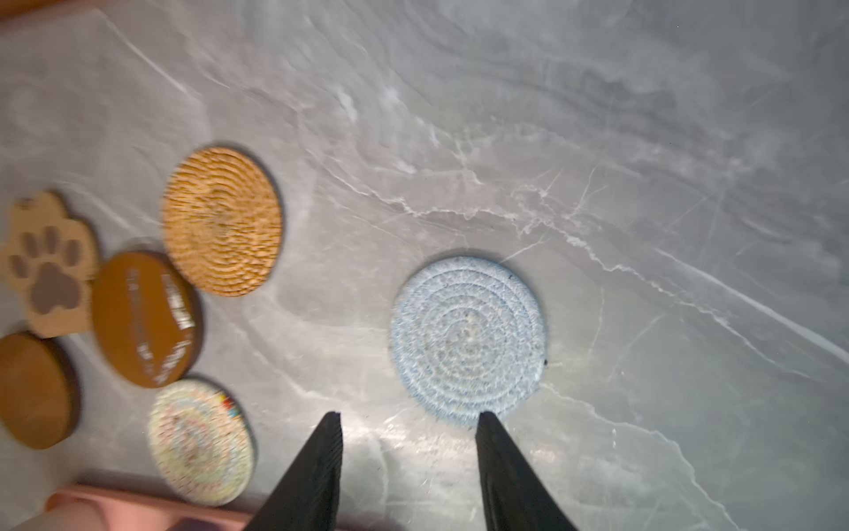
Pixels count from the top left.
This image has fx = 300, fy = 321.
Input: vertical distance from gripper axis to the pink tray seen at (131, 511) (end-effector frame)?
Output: 24.4 centimetres down.
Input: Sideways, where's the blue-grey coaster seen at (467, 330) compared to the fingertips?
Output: 3.7 centimetres to the right.
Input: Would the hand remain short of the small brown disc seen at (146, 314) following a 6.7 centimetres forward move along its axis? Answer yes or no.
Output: Yes.
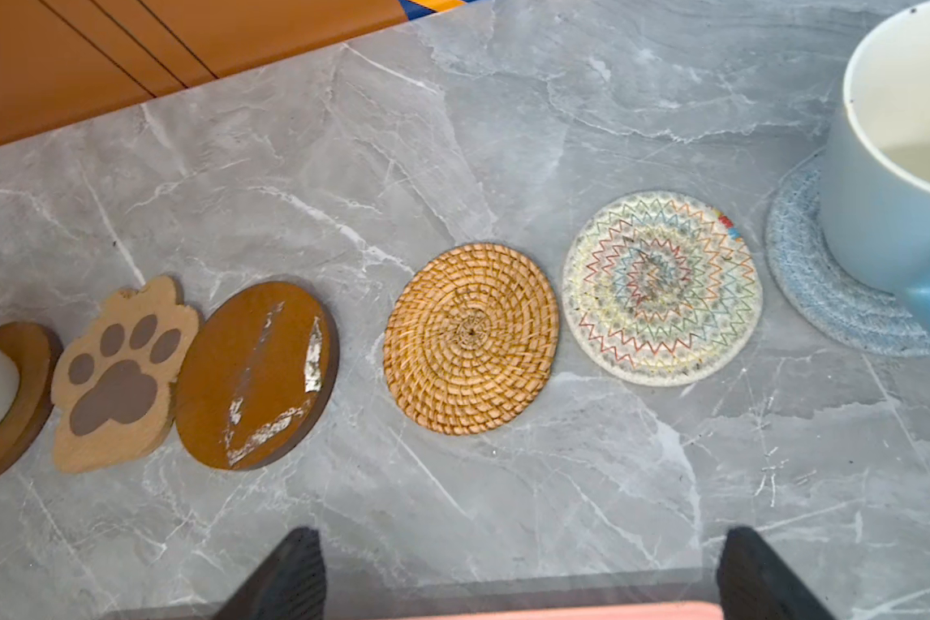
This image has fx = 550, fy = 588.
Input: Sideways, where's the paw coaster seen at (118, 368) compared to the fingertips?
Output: 27.6 centimetres to the left.
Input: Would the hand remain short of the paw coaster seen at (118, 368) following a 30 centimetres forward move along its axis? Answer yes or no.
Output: No.
